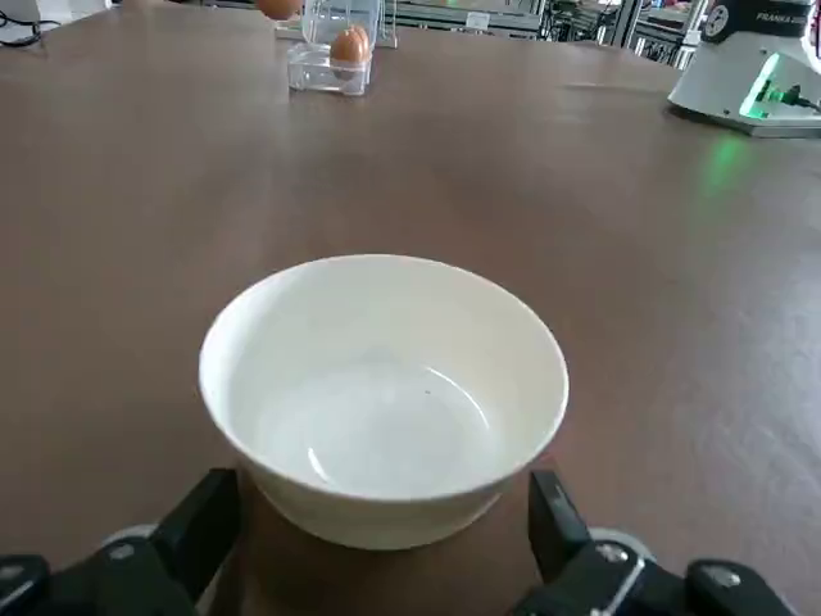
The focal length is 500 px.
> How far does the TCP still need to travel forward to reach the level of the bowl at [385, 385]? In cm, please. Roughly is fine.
5
